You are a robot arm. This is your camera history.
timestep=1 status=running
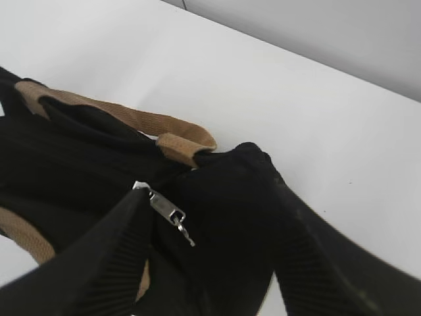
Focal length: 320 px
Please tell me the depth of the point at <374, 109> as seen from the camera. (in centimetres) 34.3 centimeters
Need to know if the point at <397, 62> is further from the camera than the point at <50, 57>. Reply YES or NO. NO
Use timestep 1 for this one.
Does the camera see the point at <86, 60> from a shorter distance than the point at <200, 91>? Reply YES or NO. NO
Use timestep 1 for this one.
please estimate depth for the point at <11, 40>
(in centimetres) 58.2 centimeters
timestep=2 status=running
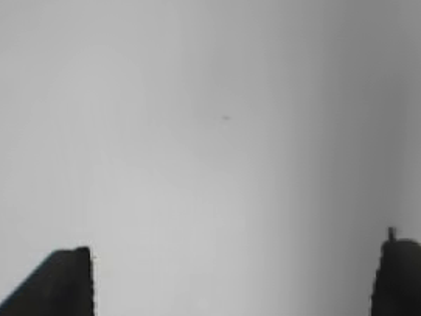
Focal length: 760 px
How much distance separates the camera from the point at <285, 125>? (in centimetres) 36.8 centimeters
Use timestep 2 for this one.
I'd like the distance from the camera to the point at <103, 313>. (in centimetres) 41.4 centimeters
